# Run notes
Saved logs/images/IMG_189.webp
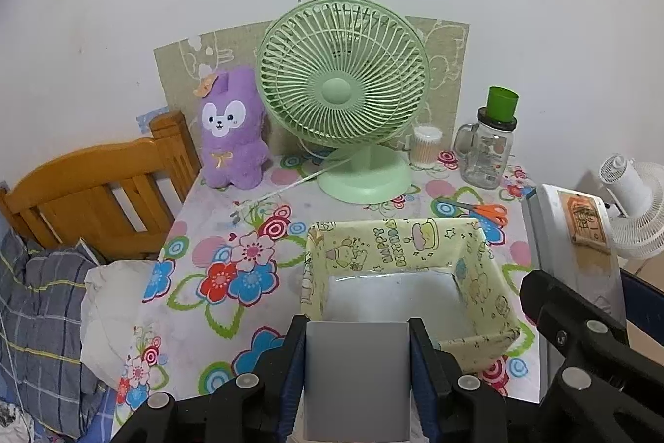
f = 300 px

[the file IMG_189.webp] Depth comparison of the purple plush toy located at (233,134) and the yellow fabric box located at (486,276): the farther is the purple plush toy.
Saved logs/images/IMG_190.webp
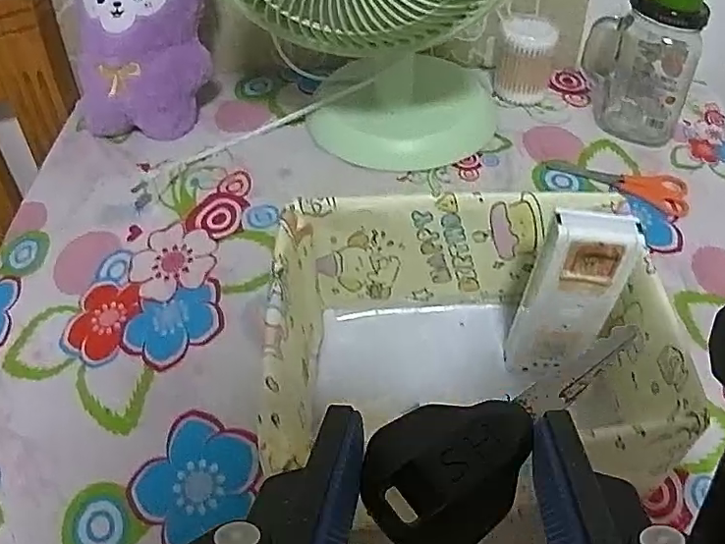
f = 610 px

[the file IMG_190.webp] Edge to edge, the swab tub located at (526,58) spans 5.6 cm.
